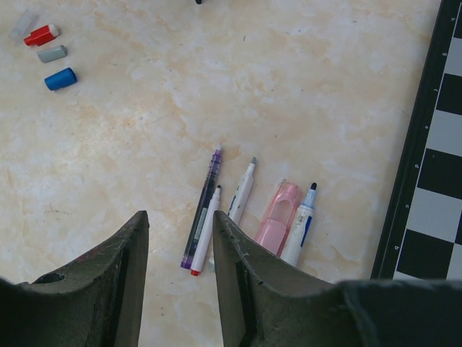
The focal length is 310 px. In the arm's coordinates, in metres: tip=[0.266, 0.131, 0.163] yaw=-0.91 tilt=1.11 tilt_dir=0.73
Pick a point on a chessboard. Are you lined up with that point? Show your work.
Chessboard: at (437, 245)
Where the gripper would land, going straight down: (204, 233)
Offset right in the picture ≈ 0.187 m
Offset up in the picture ≈ -0.012 m
Picture right, in the arm's axes = (cos(yaw), sin(yaw)) = (cos(-0.91), sin(-0.91)) = (0.614, -0.790)
Picture up, in the arm's axes = (-sin(yaw), cos(yaw)) = (0.790, 0.614)
Move = offset right × picture right + offset up × picture up = 0.187 × (0.614, -0.790) + (-0.012) × (0.790, 0.614) = (0.105, -0.155) m
Goal = tip + move = (0.266, 0.131) + (0.105, -0.155) = (0.371, -0.024) m
Distance to move = √(0.105² + (-0.155)²) = 0.187 m
Lined up (within 0.02 m)? 0.187 ≥ 0.02, so no
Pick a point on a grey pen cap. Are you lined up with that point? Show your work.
Grey pen cap: at (54, 53)
Where the gripper would land, going straight down: (204, 233)
Offset right in the picture ≈ -0.169 m
Offset up in the picture ≈ 0.203 m
Picture right, in the arm's axes = (cos(yaw), sin(yaw)) = (cos(-0.91), sin(-0.91)) = (0.614, -0.790)
Picture up, in the arm's axes = (-sin(yaw), cos(yaw)) = (0.790, 0.614)
Move = offset right × picture right + offset up × picture up = -0.169 × (0.614, -0.790) + 0.203 × (0.790, 0.614) = (0.057, 0.258) m
Goal = tip + move = (0.266, 0.131) + (0.057, 0.258) = (0.323, 0.389) m
Distance to move = √(0.057² + 0.258²) = 0.264 m
Lined up (within 0.02 m)? 0.264 ≥ 0.02, so no
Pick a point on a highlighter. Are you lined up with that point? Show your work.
Highlighter: at (279, 215)
Where the gripper would land, going straight down: (204, 233)
Offset right in the picture ≈ 0.069 m
Offset up in the picture ≈ 0.015 m
Picture right, in the arm's axes = (cos(yaw), sin(yaw)) = (cos(-0.91), sin(-0.91)) = (0.614, -0.790)
Picture up, in the arm's axes = (-sin(yaw), cos(yaw)) = (0.790, 0.614)
Move = offset right × picture right + offset up × picture up = 0.069 × (0.614, -0.790) + 0.015 × (0.790, 0.614) = (0.054, -0.045) m
Goal = tip + move = (0.266, 0.131) + (0.054, -0.045) = (0.320, 0.086) m
Distance to move = √(0.054² + (-0.045)²) = 0.070 m
Lined up (within 0.02 m)? 0.070 ≥ 0.02, so no
